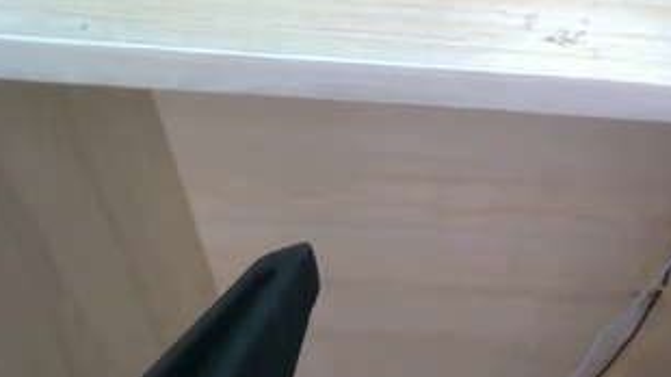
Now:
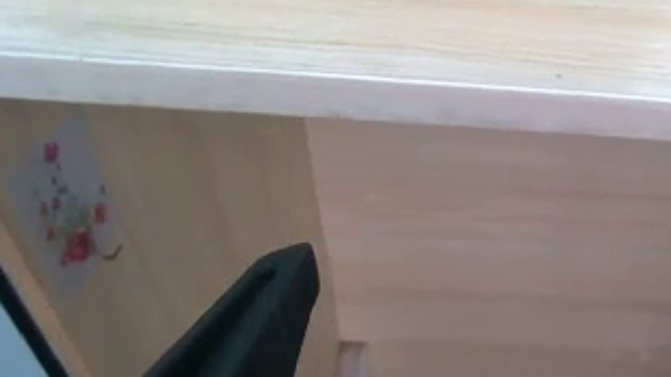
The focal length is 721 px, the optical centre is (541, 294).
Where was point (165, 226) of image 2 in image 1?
out of view
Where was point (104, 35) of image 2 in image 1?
out of view
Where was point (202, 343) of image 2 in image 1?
on the gripper
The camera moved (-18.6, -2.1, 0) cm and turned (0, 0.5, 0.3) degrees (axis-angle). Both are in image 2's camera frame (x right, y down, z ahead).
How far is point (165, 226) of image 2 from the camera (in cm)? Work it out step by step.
Same point in image 1: out of view, so can't triangulate
Depth by eye: about 47.6 cm
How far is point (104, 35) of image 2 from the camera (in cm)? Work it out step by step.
Same point in image 1: out of view, so can't triangulate
Depth by eye: about 25.2 cm
